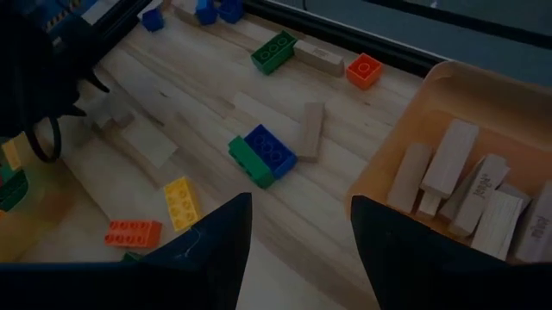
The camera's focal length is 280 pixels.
If this image were projected onto a thin translucent screen, which side of the blue-and-green brick @ <262, 155> would the orange brick @ <134, 232> seem to be on, right or left, to someone standing beside the projector?
Left

Would the blue-and-green brick @ <262, 155> have a smaller row number than the yellow brick @ <180, 204> in an image array where row 0 is the top?
Yes

Suppose a toy car drives from the yellow brick @ <180, 204> straight to the photo's right side. Does it have to cross the middle of the photo?
Yes

In the camera's image, would moving the blue-and-green brick @ <262, 155> straight to the left head it toward the orange brick @ <134, 232>?
Yes

